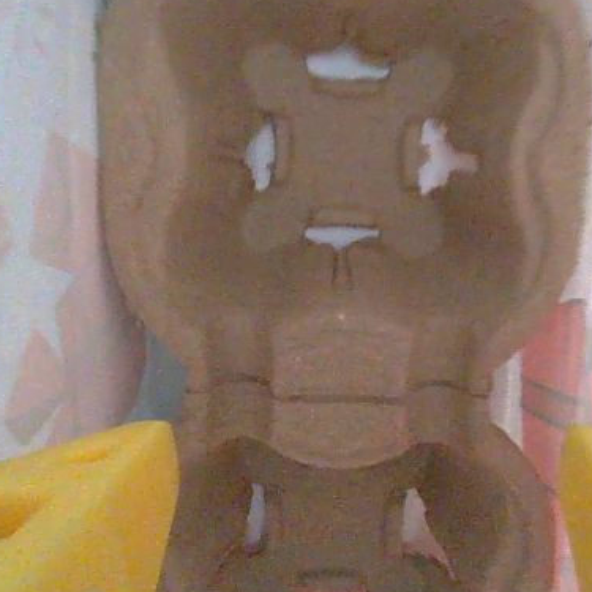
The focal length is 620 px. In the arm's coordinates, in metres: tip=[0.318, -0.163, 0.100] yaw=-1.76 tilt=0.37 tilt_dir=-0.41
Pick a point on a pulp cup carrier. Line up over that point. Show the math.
Pulp cup carrier: pixel (344, 153)
Going straight down, the gripper lands at: (350, 355)
Error right in the image ≈ 0.000 m
Error up in the image ≈ 0.046 m
Image right, in the arm's axes = (cos(yaw), sin(yaw)) = (cos(-1.76), sin(-1.76)) = (-0.188, -0.982)
Image up, in the arm's axes = (-sin(yaw), cos(yaw)) = (0.982, -0.188)
Move = error right × image right + error up × image up = 0.000 × (-0.188, -0.982) + 0.046 × (0.982, -0.188) = (0.045, -0.009) m
New position = tip + move = (0.318, -0.163) + (0.045, -0.009) = (0.363, -0.172) m
Length of the move = √(0.045² + (-0.009)²) = 0.046 m
Already lined up (within 0.02 m)? 0.046 ≥ 0.02, so no
